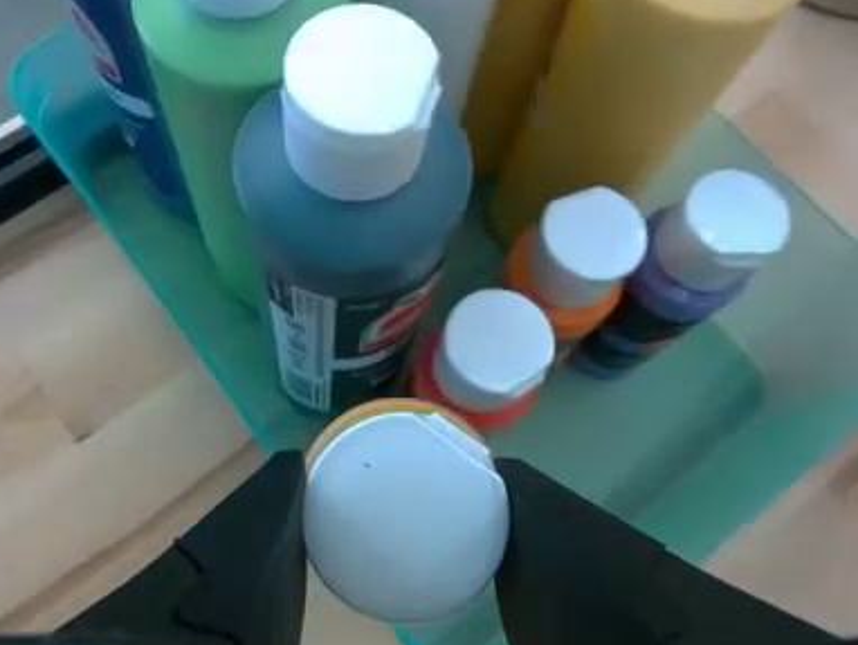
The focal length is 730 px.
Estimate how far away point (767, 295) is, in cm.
28.7
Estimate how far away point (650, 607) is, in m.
0.063
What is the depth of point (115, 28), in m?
0.192
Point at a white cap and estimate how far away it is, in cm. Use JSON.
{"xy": [360, 57], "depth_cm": 12.2}
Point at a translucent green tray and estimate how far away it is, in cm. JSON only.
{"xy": [686, 441], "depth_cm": 27.0}
